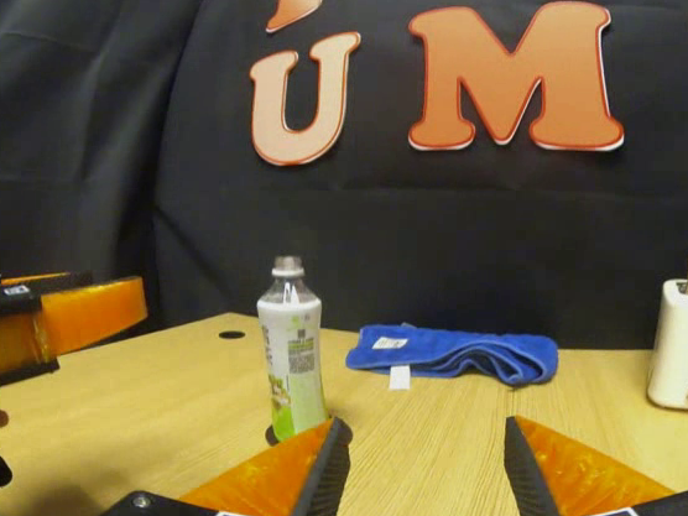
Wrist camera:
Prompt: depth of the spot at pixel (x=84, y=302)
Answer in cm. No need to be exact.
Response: 18 centimetres.

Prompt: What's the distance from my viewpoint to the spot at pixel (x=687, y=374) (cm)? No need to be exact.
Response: 31 centimetres.

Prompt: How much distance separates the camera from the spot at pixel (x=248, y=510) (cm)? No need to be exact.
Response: 8 centimetres.

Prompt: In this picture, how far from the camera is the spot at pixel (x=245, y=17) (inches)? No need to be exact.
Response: 36 inches.

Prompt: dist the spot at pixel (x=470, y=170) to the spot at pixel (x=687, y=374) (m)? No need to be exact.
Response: 0.50 metres.

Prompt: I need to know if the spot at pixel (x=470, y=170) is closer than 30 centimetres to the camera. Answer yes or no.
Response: No.

